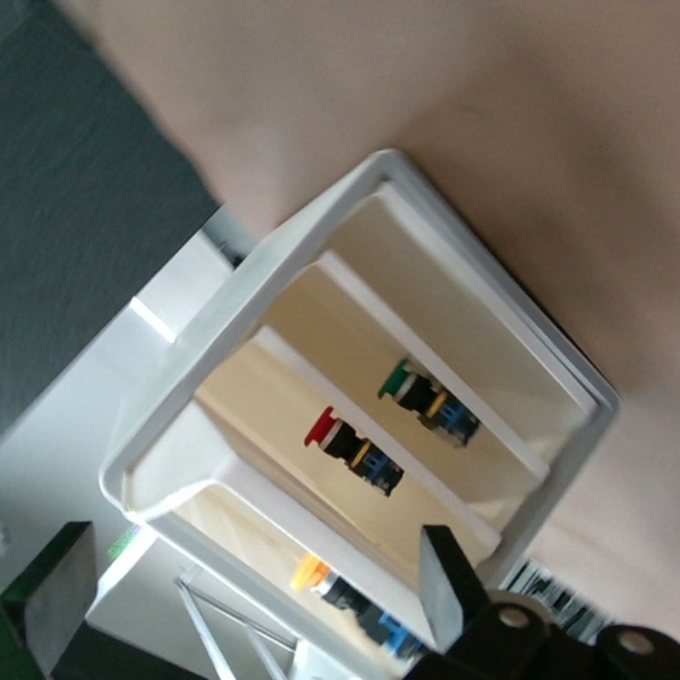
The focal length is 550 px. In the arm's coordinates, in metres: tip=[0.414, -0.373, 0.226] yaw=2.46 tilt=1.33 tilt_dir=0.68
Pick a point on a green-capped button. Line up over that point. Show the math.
Green-capped button: at (427, 400)
Going straight down, the gripper lands at: (666, 50)
Error right in the image ~ 0.035 m (measured parallel to the ground, though from here the point appears left of the landing spot)
Error up in the image ~ -0.248 m
Image right, in the arm's axes = (cos(yaw), sin(yaw)) = (cos(2.46), sin(2.46)) = (-0.777, 0.630)
Image up, in the arm's axes = (-sin(yaw), cos(yaw)) = (-0.630, -0.777)
Move = error right * image right + error up * image up = 0.035 * (-0.777, 0.630) + (-0.248) * (-0.630, -0.777) = (0.129, 0.215) m
New position = tip + move = (0.414, -0.373) + (0.129, 0.215) = (0.543, -0.158) m
Distance to move = sqrt(0.129**2 + 0.215**2) = 0.251 m
Already lined up (within 0.02 m)? 0.251 >= 0.02, so no
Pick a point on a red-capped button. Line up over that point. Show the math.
Red-capped button: at (353, 451)
Going straight down, the gripper lands at: (666, 50)
Error right in the image ~ 0.016 m (measured parallel to the ground, though from here the point appears left of the landing spot)
Error up in the image ~ -0.253 m
Image right, in the arm's axes = (cos(yaw), sin(yaw)) = (cos(2.46), sin(2.46)) = (-0.777, 0.630)
Image up, in the arm's axes = (-sin(yaw), cos(yaw)) = (-0.630, -0.777)
Move = error right * image right + error up * image up = 0.016 * (-0.777, 0.630) + (-0.253) * (-0.630, -0.777) = (0.147, 0.207) m
New position = tip + move = (0.414, -0.373) + (0.147, 0.207) = (0.561, -0.166) m
Distance to move = sqrt(0.147**2 + 0.207**2) = 0.254 m
Already lined up (within 0.02 m)? 0.254 >= 0.02, so no
